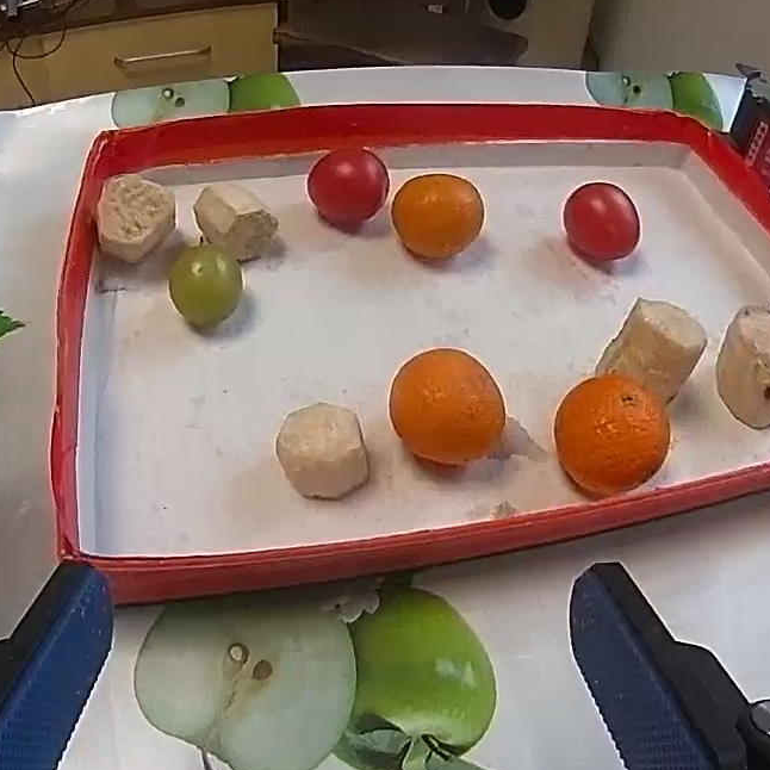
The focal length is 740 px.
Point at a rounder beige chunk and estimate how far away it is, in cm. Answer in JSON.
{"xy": [321, 440], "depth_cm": 20.3}
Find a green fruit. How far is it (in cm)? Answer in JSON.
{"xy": [255, 682], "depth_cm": 17.7}
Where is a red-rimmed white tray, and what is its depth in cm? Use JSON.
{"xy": [175, 500], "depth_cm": 21.0}
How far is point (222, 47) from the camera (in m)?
1.662
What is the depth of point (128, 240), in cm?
25.3
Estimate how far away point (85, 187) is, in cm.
26.4
